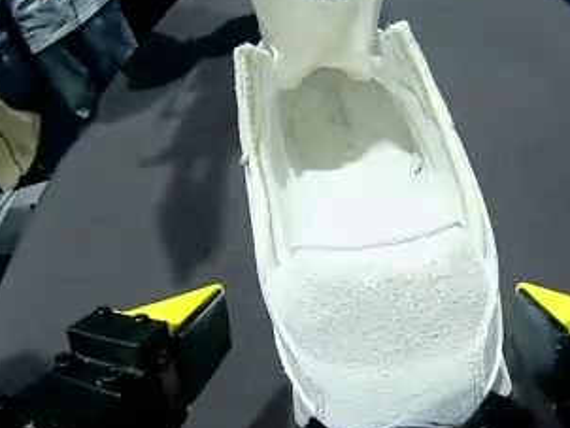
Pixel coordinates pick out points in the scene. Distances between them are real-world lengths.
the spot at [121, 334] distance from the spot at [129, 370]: 0.5 inches
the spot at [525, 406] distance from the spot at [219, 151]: 10.7 inches
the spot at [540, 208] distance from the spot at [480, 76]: 5.7 inches
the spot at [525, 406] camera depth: 5.3 inches
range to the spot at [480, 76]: 11.2 inches
